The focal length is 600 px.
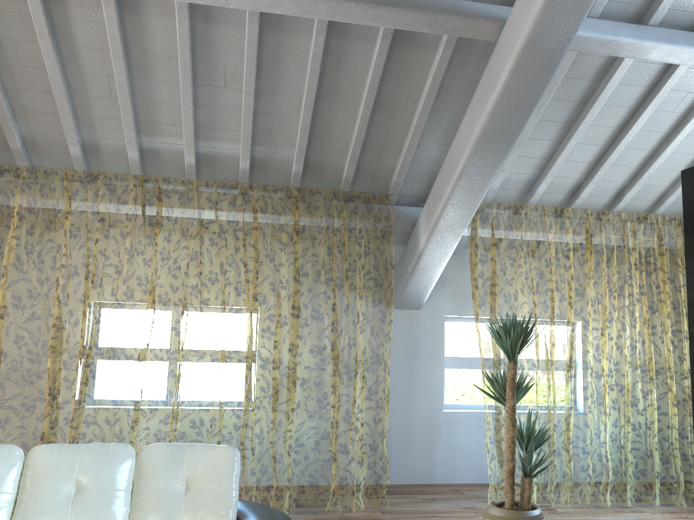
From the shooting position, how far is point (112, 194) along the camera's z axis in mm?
10497

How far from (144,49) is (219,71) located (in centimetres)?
50

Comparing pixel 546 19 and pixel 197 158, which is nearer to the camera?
pixel 546 19

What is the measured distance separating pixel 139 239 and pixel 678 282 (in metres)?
10.5

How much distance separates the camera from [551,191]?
17.7ft

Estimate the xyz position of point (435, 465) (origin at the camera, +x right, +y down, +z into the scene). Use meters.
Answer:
(0.85, 1.97, 5.75)

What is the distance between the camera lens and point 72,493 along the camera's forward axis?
105 inches

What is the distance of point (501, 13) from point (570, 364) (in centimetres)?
1374

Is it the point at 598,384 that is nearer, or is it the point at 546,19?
the point at 546,19

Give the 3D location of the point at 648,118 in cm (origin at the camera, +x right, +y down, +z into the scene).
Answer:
(237, -111, 472)

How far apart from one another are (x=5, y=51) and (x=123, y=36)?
79cm

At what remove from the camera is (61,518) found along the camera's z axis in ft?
8.45

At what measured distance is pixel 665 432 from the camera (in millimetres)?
11377

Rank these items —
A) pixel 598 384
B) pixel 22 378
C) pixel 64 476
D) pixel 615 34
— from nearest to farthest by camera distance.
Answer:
pixel 64 476, pixel 615 34, pixel 22 378, pixel 598 384

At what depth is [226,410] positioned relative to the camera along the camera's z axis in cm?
991

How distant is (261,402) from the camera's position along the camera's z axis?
10.1 metres

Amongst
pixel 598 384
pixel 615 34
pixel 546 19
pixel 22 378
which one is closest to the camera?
pixel 546 19

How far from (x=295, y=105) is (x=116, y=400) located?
6843 millimetres

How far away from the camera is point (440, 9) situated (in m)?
3.59

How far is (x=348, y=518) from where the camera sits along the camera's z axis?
14.8 feet

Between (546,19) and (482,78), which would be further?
(482,78)

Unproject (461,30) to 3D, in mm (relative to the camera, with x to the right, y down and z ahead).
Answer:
(699, -1397, 3660)

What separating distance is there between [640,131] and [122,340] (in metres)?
8.51
